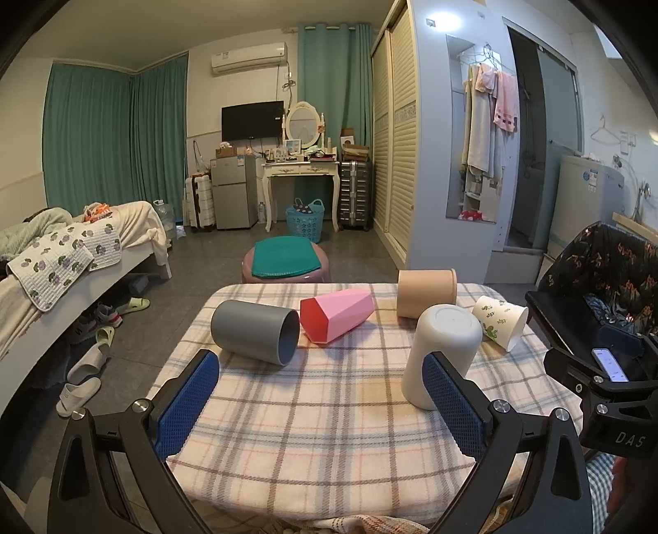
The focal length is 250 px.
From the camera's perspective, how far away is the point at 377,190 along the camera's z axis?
2.37m

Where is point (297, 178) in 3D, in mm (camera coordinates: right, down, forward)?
(-232, -1103, 2534)

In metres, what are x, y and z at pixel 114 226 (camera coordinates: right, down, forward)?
(-1.116, -0.303, 1.021)

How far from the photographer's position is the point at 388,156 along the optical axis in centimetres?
182.9

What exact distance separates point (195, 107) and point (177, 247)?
1793 mm

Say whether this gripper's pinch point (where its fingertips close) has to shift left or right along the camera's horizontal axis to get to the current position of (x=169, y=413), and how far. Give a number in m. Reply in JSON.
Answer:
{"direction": "left", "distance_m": 0.048}

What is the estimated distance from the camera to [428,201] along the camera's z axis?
1268 mm

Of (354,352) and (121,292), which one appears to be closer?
(354,352)

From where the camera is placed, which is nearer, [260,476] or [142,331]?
[260,476]

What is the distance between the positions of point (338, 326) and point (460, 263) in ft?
4.68

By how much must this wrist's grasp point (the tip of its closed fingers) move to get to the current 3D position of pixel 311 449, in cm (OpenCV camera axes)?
(-0.8, 12.4, 7.1)

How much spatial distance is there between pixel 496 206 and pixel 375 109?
5.620ft

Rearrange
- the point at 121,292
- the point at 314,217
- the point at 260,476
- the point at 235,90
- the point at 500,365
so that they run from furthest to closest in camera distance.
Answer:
the point at 235,90, the point at 314,217, the point at 121,292, the point at 500,365, the point at 260,476

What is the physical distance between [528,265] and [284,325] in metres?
1.97

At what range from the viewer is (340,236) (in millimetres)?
2371

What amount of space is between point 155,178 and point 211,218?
1.27 metres

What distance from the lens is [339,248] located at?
6.892 feet

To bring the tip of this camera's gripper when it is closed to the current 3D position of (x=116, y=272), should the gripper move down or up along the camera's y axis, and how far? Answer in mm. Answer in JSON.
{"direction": "up", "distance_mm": 84}

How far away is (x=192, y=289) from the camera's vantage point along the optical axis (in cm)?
150.1

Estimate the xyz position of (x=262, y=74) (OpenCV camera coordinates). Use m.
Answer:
(-0.643, -2.347, 2.107)

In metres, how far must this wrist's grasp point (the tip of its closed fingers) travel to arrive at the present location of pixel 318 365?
0.19

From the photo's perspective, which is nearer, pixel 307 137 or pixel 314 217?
pixel 314 217

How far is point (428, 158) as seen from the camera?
1158 mm

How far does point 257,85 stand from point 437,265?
2.66m

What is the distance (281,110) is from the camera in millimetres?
2285

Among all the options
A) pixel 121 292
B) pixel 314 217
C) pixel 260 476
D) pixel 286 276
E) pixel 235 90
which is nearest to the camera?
pixel 260 476

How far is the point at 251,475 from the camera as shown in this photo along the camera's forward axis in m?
0.17
